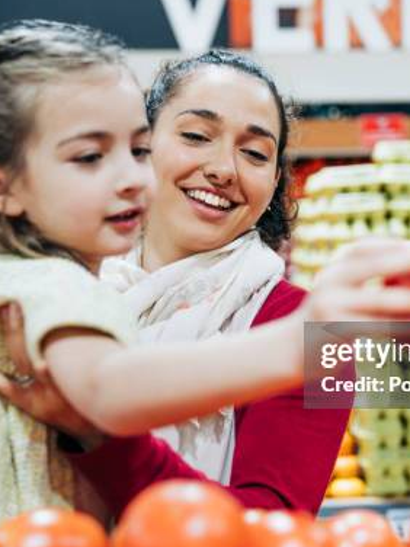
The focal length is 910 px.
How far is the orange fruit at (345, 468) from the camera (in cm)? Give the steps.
Endpoints: (333, 469), (360, 469)
Physical size ~ 11.8 cm
Size in pixels = 360 - 333 = 27 px
Depth = focal length * physical size / size in pixels = 910 * 11.8 / 27 = 397.7 cm
